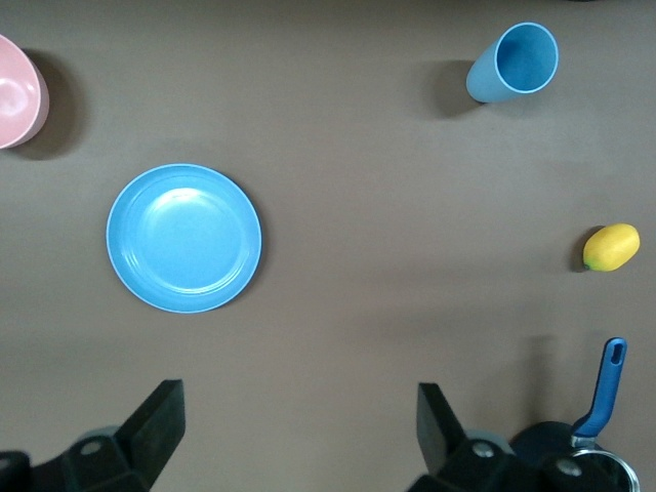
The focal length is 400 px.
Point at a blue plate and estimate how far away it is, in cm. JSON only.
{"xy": [185, 238], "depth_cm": 53.5}
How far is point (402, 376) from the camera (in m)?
0.60
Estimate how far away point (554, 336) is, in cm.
61.3
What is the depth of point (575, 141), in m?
0.57
